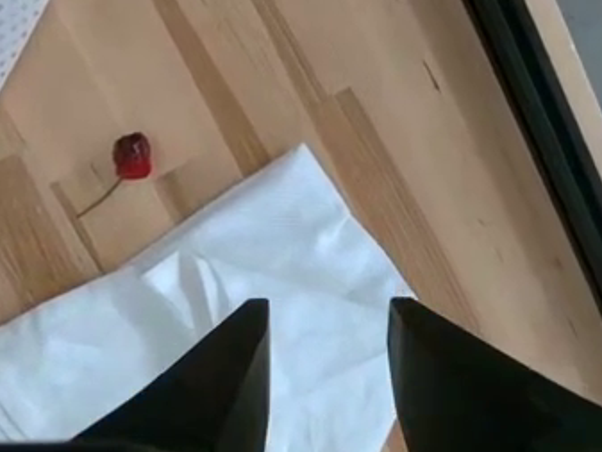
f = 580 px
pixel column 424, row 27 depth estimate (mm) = 297
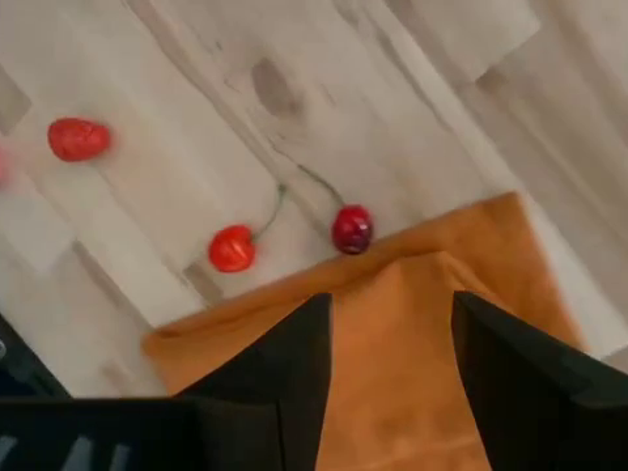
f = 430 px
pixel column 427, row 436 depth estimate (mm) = 229
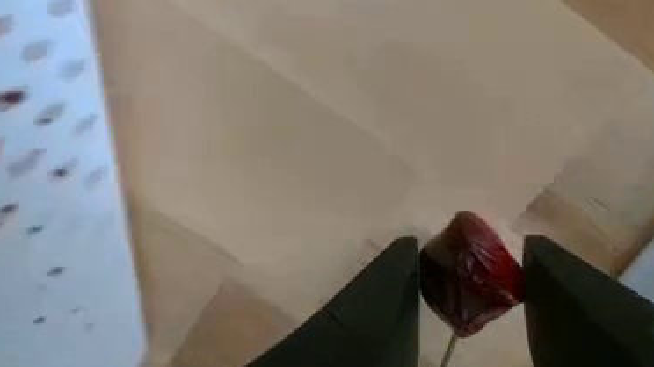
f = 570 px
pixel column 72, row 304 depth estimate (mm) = 116
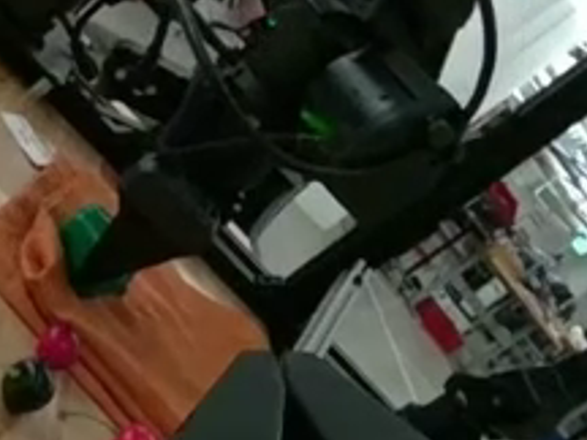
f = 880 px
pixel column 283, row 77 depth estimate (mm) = 503
